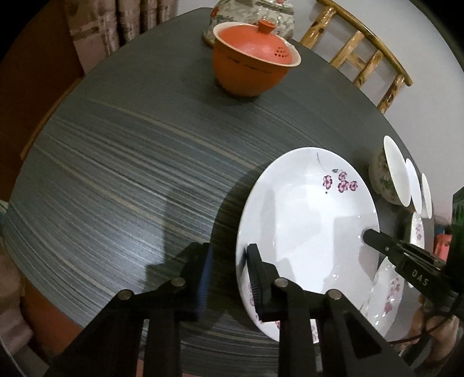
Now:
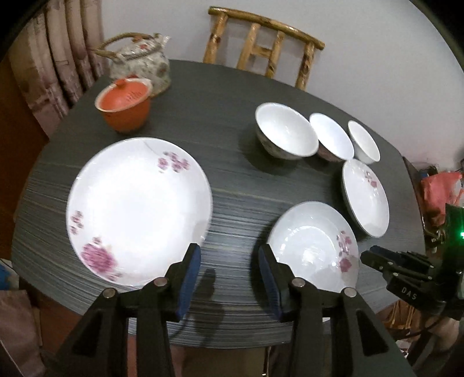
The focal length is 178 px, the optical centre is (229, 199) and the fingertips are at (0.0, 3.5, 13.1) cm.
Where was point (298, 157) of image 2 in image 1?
[400, 205]
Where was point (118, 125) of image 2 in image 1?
[239, 81]
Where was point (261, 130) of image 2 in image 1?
[388, 169]
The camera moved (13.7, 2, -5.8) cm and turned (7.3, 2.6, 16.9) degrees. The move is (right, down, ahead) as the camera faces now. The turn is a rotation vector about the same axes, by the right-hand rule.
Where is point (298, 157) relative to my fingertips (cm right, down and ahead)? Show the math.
In image 1: (400, 205)
Lens distortion: too large to triangulate
Depth: about 24.1 cm
Right of the camera: about 10.2 cm
Down from the camera: about -6.2 cm
From the fingertips = (right, down, depth) - fingertips = (10.2, -6.2, 24.1) - (0.0, 3.5, 13.1) = (10.2, -9.7, 11.0) cm
Between the fingers? no
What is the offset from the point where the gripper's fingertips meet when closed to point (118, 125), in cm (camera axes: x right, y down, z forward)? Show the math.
In image 1: (239, 81)
Lens distortion: too large to triangulate
Depth: about 21.1 cm
Right of the camera: about -16.4 cm
Down from the camera: about -11.0 cm
From the fingertips = (right, down, depth) - fingertips = (-16.4, -11.0, 21.1) - (0.0, 3.5, 13.1) = (-16.4, -14.5, 8.0) cm
Between the fingers? no
